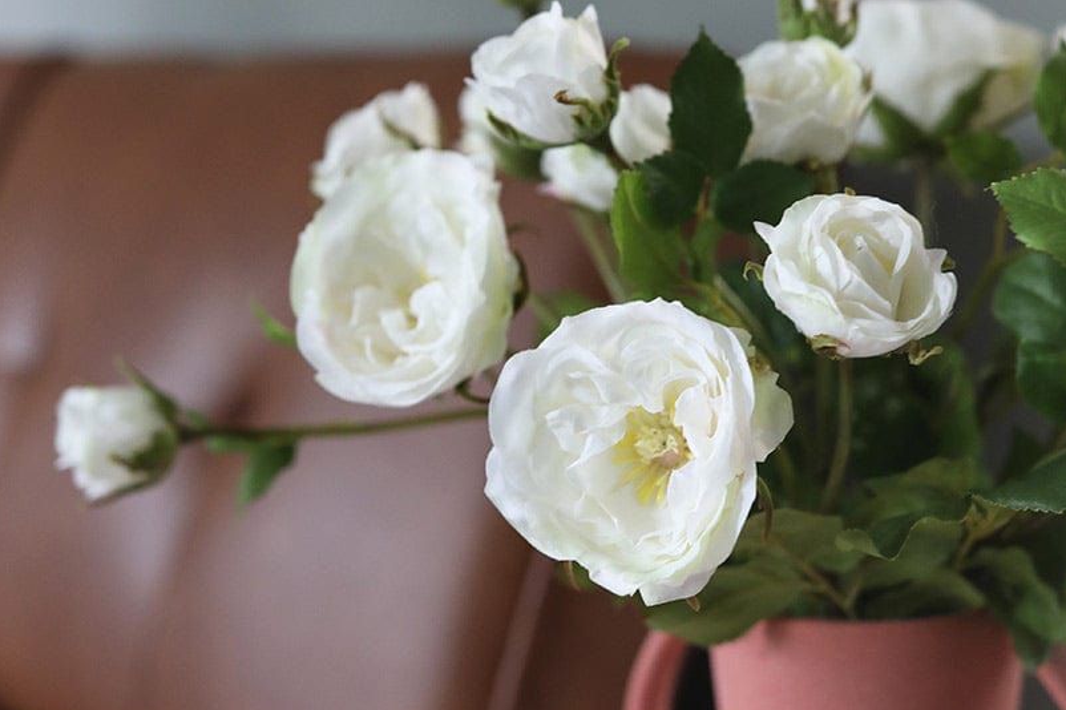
Estimate the distance between the camera and the green stem at (840, 436). Report lengths in cm. A rough figure will do. Return JSON. -> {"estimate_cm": 88}
How far do you reckon the point at (1025, 571) is from the green stem at (840, 436)? Report lengths in cm. A rough figure will do. Return JSON. -> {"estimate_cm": 9}
Depth check: which is nearer the camera, the point at (730, 419) or the point at (372, 274)? Return JSON. -> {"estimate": "point at (730, 419)"}
Give the depth of the white rose at (634, 444) relative to the camera. Report lengths in cm. A rough figure will do. Return JSON. -> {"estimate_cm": 79}
Is the point at (1025, 571) less than 200 cm away from where the picture was taken? Return JSON. -> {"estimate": true}
I'd like to know the distance between the point at (372, 274) and the white rose at (634, 444). Report lengths in cm. A rough figure will do. Return JSON. -> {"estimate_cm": 14}
